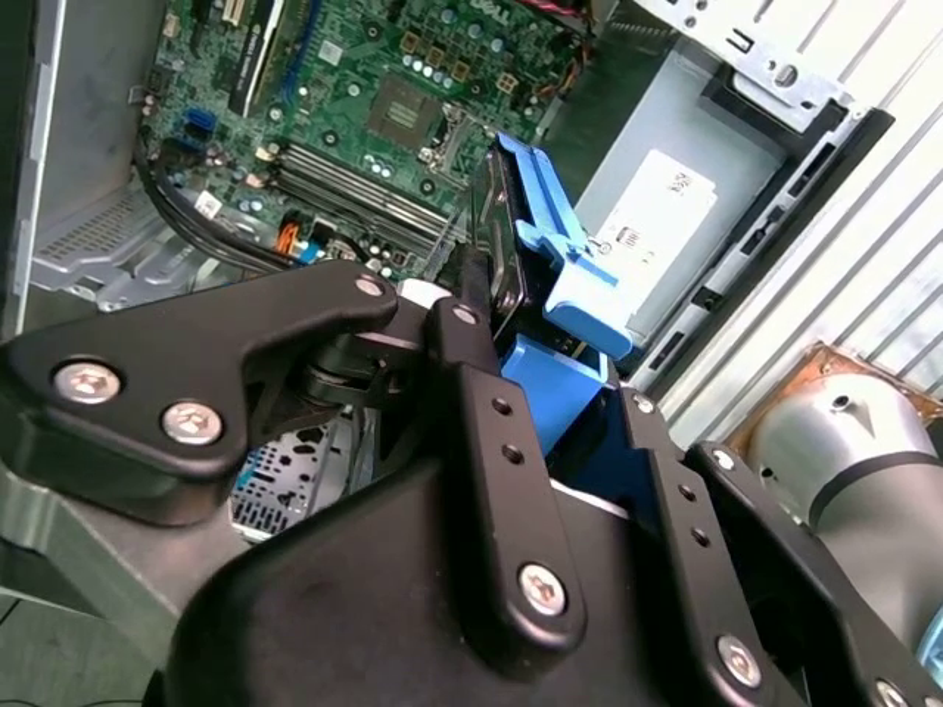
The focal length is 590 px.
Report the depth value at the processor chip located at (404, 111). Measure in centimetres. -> 39.3
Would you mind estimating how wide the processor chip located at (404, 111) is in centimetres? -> 4.2
